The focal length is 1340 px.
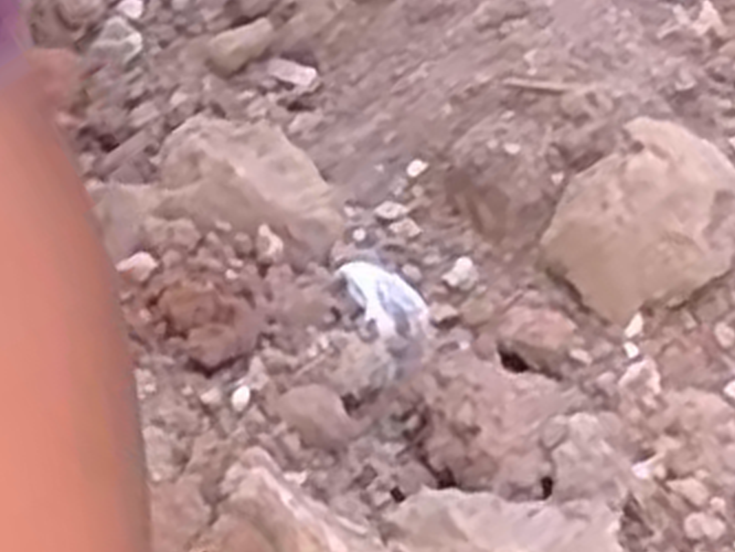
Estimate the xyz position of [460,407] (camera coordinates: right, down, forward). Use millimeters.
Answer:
(46, 66, 668)

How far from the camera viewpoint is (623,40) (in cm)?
88.6

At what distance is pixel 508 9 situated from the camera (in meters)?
0.862

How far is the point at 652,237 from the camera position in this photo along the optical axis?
2.338 feet

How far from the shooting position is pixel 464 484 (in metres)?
0.655

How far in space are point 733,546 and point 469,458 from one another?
5.29 inches

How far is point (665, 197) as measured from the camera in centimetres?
71.6

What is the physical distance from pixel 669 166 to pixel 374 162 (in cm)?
19.7

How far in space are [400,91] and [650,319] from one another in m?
0.229

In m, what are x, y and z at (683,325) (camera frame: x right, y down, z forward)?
(0.174, 0.028, 0.744)

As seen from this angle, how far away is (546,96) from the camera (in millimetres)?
795

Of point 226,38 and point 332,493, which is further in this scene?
point 226,38

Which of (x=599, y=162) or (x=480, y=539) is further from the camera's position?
(x=599, y=162)

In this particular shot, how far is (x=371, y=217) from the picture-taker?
812mm

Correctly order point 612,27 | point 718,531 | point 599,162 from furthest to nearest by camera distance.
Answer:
point 612,27, point 599,162, point 718,531

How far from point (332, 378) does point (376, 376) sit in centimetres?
3.2

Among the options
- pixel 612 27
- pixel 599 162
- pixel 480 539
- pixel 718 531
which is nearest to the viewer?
pixel 480 539

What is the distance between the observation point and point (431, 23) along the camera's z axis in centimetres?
89.6

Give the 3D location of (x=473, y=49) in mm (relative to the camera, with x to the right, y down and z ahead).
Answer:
(67, -143, 859)

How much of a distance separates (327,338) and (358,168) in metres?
0.172

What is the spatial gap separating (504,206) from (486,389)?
0.142 m

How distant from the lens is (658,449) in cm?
68.9

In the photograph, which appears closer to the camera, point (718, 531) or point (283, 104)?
point (718, 531)
